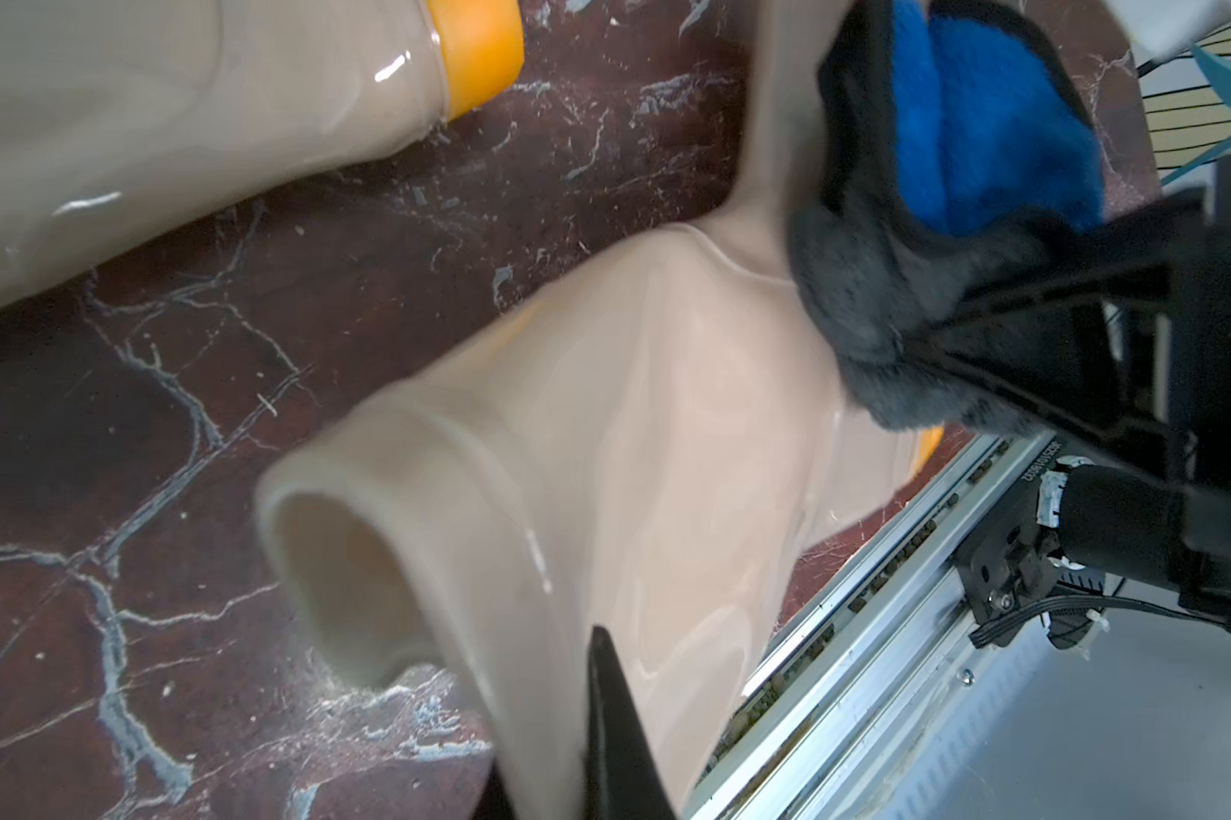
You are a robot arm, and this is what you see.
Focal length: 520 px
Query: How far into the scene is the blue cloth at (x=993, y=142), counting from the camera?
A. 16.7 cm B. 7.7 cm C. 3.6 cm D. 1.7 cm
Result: A
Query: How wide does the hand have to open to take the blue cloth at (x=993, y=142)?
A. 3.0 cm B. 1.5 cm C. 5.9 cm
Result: C
